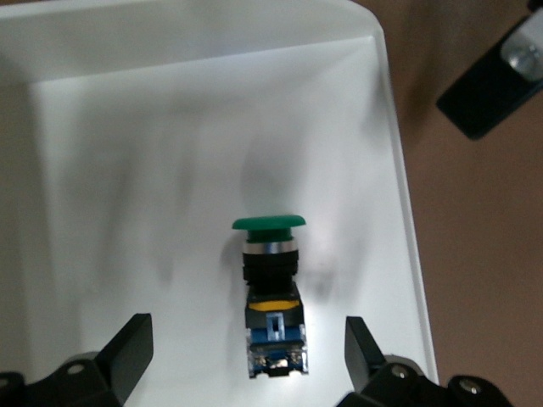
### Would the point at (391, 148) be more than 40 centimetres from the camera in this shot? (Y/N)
N

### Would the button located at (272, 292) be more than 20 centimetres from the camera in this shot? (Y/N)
N

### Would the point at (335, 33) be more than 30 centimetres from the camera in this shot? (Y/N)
N

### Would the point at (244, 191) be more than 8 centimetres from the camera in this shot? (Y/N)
Y

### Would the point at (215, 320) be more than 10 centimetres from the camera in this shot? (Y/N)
Y

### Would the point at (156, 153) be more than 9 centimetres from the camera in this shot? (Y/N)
Y

